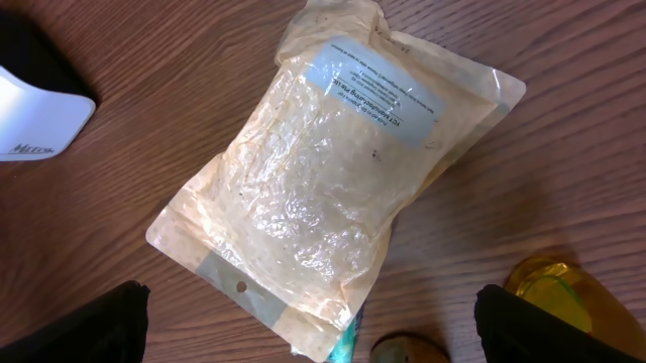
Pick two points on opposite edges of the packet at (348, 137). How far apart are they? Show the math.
True size: about 21.5 cm
Edge pixels: (231, 298), (420, 40)
Apparent size = sqrt((420 - 231)^2 + (298 - 40)^2) = 320 px
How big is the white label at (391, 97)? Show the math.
True size: about 7.6 cm
Edge pixels: (319, 53), (433, 123)
Apparent size = sqrt((433 - 319)^2 + (123 - 53)^2) = 134 px
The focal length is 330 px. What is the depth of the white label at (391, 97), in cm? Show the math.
Distance from the camera = focal length * true size / apparent size = 330 * 7.6 / 134 = 18.7 cm
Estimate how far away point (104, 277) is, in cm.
33.7
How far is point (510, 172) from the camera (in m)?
0.210
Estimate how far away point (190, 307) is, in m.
0.314
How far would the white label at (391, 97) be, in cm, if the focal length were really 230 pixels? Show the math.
Distance from the camera = focal length * true size / apparent size = 230 * 7.6 / 134 = 13.0 cm
